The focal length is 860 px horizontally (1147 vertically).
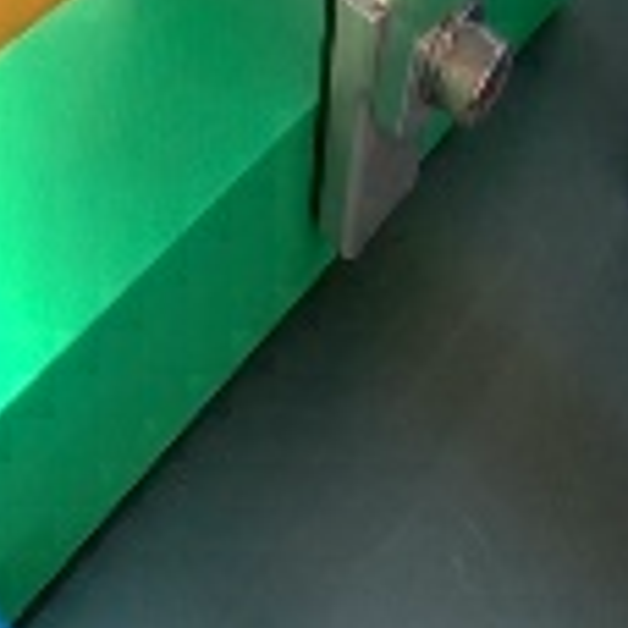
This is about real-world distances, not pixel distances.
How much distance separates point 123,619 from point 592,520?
0.246 ft

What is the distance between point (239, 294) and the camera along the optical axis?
14.1cm

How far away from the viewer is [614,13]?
8.12 inches

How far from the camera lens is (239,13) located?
14.1 cm

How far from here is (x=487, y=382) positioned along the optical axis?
153 mm

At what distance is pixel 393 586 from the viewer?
134 millimetres

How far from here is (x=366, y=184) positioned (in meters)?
0.139

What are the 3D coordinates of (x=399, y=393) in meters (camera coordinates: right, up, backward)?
(0.014, -0.010, -0.150)

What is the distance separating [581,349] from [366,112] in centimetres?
5.7

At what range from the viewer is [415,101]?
12.8 centimetres

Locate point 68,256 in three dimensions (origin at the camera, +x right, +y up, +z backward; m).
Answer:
(-0.033, 0.006, -0.113)

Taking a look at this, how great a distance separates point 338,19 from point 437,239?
5.4cm

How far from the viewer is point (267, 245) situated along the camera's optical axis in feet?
0.458

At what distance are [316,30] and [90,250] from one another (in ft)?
0.165

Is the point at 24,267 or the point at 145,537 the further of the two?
the point at 145,537

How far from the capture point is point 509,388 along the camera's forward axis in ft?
0.504

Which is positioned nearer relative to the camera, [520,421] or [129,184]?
[129,184]

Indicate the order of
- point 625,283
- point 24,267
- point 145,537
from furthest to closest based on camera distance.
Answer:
1. point 625,283
2. point 145,537
3. point 24,267

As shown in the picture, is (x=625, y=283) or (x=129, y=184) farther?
(x=625, y=283)

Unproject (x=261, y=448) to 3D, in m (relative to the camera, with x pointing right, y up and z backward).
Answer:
(-0.009, -0.017, -0.142)

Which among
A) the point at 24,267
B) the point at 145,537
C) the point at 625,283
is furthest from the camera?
the point at 625,283

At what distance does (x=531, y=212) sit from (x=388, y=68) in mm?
61

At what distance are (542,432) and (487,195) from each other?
4.1 centimetres
